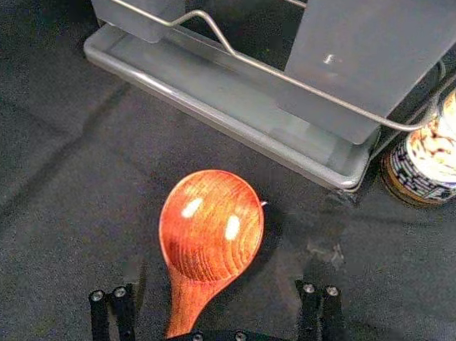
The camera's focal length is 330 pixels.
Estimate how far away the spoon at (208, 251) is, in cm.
19.1
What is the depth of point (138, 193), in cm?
22.6
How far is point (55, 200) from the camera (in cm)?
22.5
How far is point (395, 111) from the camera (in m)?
0.255
